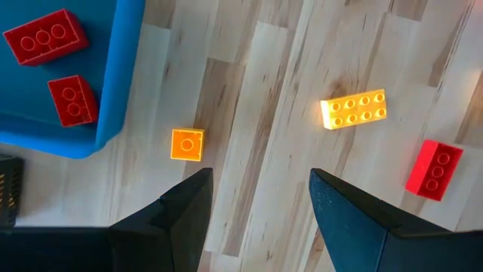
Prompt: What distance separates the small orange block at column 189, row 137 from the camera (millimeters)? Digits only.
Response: 263

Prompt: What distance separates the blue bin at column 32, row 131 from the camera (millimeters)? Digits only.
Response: 241

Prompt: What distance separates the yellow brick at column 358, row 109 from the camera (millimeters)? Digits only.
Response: 263

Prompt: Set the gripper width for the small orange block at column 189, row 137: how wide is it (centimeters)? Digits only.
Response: 3.3

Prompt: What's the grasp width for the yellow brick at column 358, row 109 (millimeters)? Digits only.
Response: 31

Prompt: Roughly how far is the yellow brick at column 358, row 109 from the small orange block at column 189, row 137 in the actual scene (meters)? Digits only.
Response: 0.185

